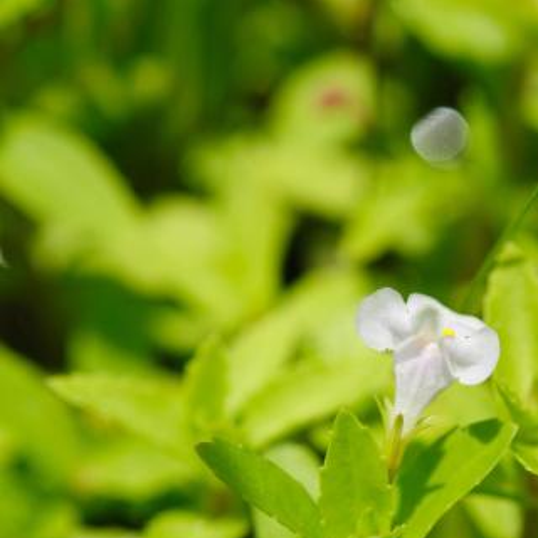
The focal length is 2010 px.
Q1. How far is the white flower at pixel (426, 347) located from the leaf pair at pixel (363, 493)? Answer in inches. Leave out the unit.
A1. 0.4

